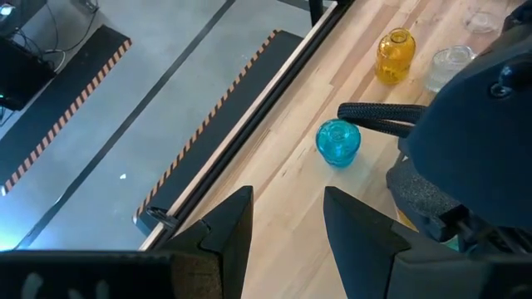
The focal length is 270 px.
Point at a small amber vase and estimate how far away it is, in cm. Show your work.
Pixel: (396, 50)
Opposite edges: (388, 83), (401, 28)
Apparent span = sqrt((401 - 388)**2 + (83 - 28)**2) = 57 px
Actual span ~ 10.0 cm
Depth = focal length * actual span / apparent span = 270 * 10.0 / 57 = 47.4 cm
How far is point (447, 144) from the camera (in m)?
0.106
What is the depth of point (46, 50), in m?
2.323
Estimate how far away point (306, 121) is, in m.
0.536
